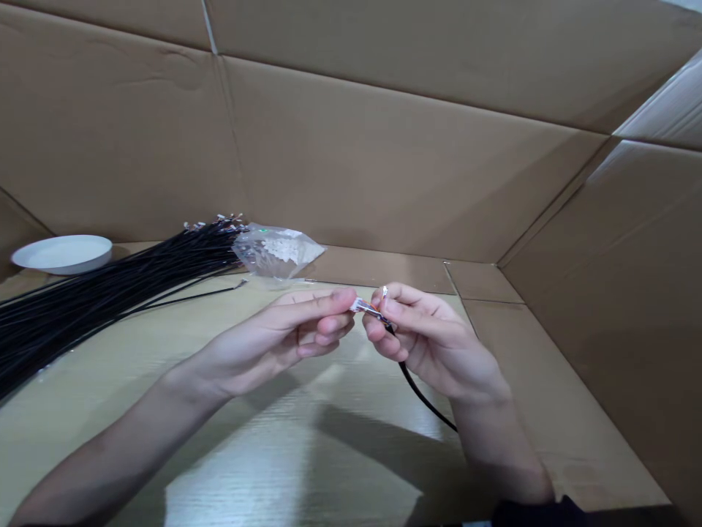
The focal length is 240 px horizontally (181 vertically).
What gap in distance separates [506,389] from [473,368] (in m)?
0.048

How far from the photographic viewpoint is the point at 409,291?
0.186 m

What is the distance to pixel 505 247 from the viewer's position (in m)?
0.638

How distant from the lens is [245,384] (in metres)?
0.168

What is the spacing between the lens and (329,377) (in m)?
0.373

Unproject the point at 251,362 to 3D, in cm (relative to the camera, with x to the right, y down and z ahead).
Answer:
(-6.3, 8.4, 16.1)

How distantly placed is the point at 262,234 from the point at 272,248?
104mm

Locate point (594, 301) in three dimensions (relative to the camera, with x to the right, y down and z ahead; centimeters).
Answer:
(45.8, 9.6, 40.4)

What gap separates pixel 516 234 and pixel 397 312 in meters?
0.633

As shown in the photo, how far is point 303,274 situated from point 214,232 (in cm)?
23.0

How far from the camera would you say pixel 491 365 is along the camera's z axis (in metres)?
0.157

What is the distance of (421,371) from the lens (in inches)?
7.22

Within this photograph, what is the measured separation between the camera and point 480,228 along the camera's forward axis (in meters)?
0.599

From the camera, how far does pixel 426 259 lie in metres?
0.670

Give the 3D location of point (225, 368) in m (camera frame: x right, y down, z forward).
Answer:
(-0.078, 0.088, 0.158)

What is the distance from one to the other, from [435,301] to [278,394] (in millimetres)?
317

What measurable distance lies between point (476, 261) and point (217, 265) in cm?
69.4

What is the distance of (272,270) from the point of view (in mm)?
529
